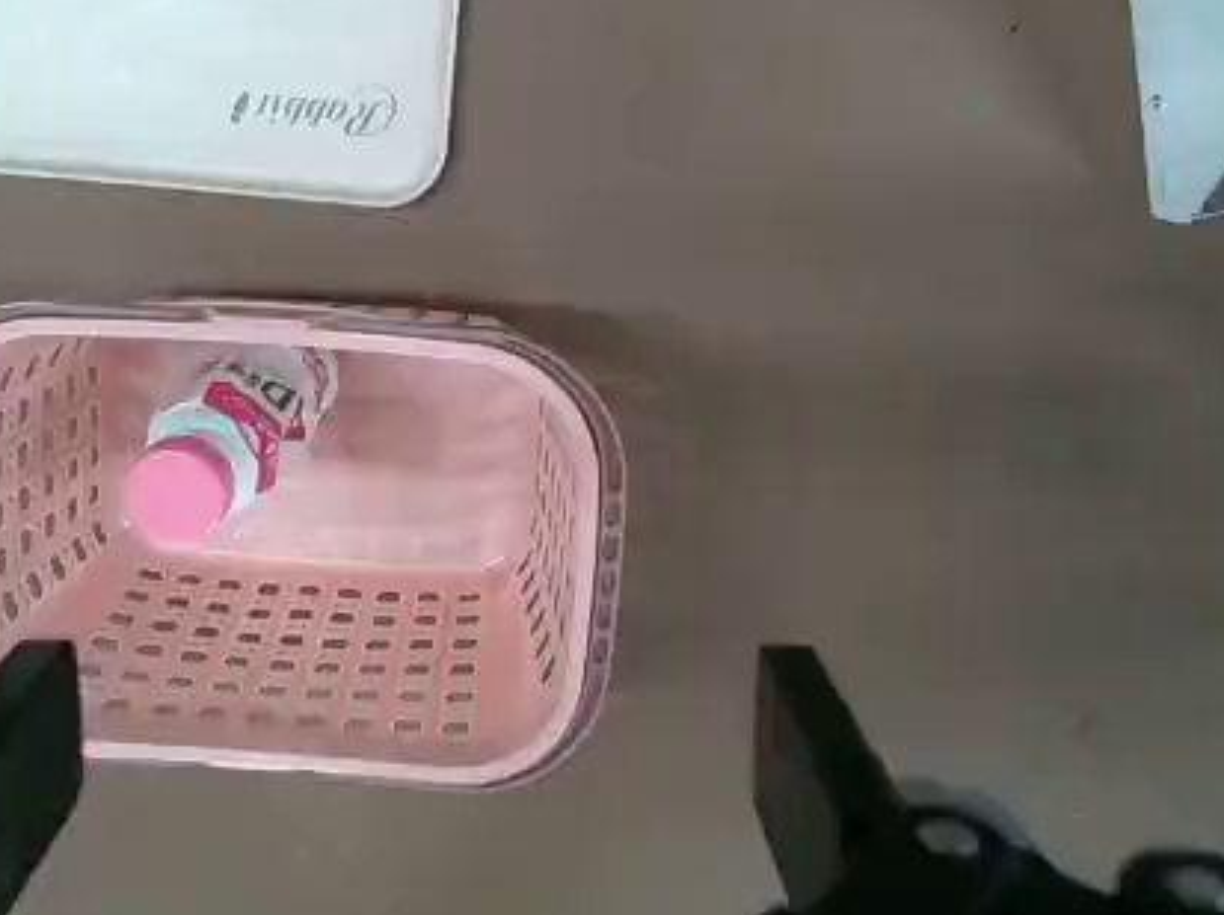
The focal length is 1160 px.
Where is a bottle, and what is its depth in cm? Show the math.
Position in the image: (220, 448)
Opposite edges: (186, 397), (272, 483)
Size in the image = √((272 − 186)² + (483 − 397)²) = 122 px
Physical size ≈ 5.0 cm
Depth = focal length × physical size ÷ size in the image = 1160 × 5.0 ÷ 122 = 47.5 cm
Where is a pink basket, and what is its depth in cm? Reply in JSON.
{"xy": [398, 620], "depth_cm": 61.5}
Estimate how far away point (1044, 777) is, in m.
0.661
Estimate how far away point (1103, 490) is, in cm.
63.2
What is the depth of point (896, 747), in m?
0.661
